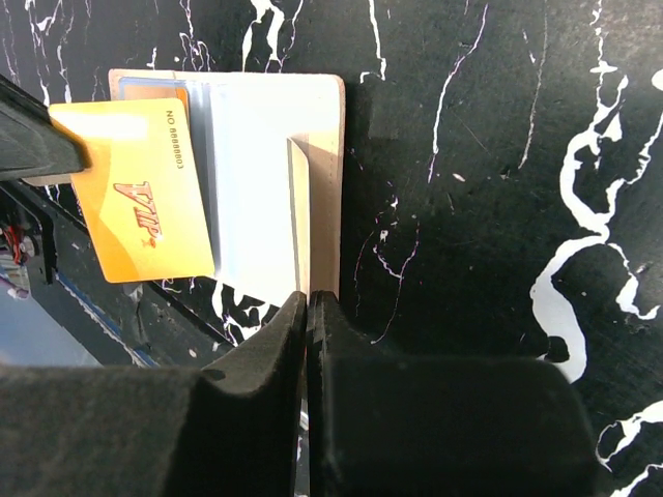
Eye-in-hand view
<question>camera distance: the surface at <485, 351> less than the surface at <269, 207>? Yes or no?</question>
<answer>yes</answer>
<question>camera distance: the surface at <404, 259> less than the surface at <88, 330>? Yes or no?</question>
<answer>yes</answer>
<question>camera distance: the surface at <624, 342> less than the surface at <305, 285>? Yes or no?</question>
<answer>yes</answer>
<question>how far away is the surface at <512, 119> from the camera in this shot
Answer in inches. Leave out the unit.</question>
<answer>4.8</answer>
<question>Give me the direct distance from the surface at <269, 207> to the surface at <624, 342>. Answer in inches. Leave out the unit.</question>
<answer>5.3</answer>
